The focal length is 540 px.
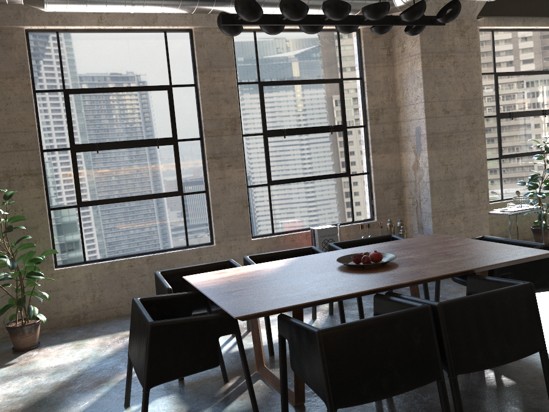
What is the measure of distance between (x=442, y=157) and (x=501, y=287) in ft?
12.3

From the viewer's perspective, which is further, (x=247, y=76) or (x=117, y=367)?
(x=247, y=76)

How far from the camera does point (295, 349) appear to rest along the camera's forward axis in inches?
117

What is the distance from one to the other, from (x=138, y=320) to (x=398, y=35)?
5.29m

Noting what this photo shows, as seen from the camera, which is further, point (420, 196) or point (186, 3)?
point (420, 196)

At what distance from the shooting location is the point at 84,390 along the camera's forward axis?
159 inches

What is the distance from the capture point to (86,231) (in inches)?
233

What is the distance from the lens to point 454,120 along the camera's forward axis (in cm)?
693

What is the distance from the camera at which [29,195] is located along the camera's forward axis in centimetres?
560

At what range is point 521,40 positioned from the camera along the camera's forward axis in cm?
813

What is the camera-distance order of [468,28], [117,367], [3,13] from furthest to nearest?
[468,28]
[3,13]
[117,367]

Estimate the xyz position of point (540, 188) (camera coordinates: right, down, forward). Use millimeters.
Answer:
(3743, -246, 7662)

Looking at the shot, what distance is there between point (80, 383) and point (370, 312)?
2.71 meters

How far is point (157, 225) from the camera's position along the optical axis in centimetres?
620

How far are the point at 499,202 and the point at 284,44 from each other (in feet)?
13.1

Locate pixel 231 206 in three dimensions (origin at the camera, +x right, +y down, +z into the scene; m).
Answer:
(-0.51, 0.01, 6.45)

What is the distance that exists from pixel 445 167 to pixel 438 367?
4.42 metres

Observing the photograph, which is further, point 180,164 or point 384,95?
point 384,95

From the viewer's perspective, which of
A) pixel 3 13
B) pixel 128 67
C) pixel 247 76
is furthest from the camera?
pixel 247 76

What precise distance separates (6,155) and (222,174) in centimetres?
231

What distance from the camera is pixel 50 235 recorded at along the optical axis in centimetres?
570

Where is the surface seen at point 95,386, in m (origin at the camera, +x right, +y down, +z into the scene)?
(-1.36, 1.37, 4.11)

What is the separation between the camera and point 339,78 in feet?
22.9
